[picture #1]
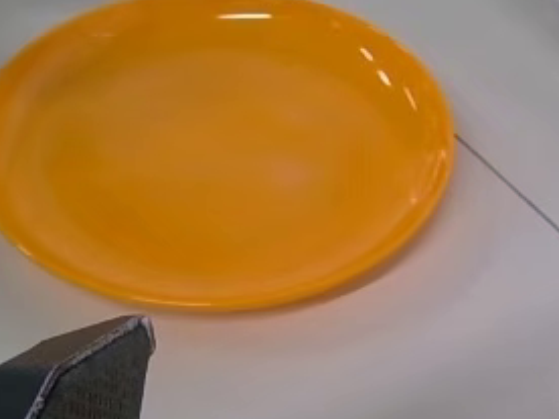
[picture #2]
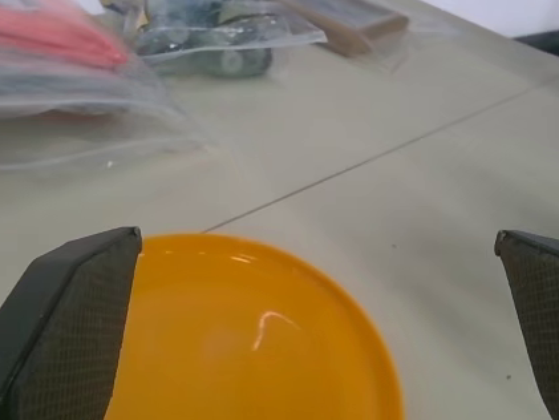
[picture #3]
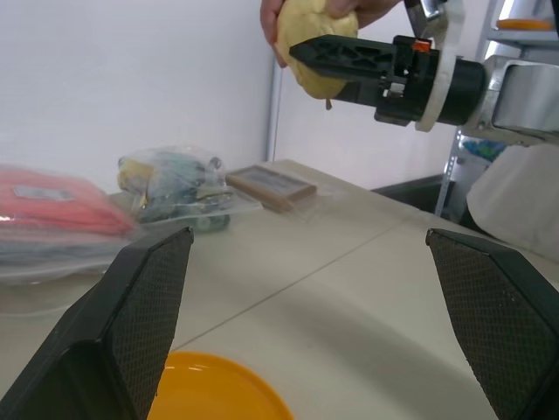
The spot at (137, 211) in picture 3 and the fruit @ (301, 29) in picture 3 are 12.6 in apart.
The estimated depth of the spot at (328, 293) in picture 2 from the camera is 11.5 in.
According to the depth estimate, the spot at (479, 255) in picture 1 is 12.4 in from the camera.
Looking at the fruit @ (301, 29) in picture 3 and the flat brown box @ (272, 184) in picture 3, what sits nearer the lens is the fruit.
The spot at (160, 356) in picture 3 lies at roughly 2.9 in from the camera.
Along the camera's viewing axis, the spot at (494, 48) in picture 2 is 26.4 in out.
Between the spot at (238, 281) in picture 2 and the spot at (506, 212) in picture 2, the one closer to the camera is the spot at (238, 281) in picture 2.
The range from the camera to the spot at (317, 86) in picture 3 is 10.7 in.
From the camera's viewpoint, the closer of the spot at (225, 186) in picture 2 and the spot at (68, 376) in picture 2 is the spot at (68, 376) in picture 2.
